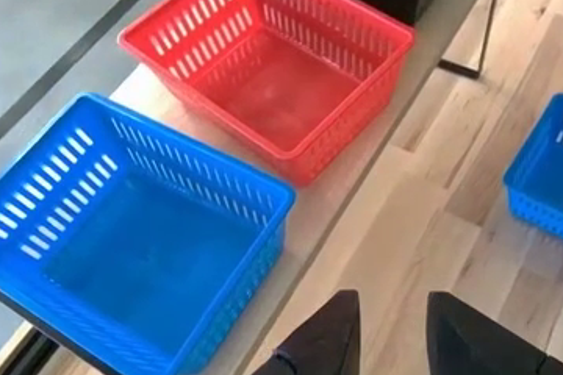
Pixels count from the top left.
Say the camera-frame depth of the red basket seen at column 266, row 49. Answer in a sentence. The depth is 37.4 centimetres.
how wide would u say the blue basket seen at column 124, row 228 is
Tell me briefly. Close to 15.0 centimetres.
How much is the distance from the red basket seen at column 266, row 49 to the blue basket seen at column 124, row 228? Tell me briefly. Close to 16.5 centimetres.
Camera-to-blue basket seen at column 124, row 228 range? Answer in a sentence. It's about 31.6 centimetres away.
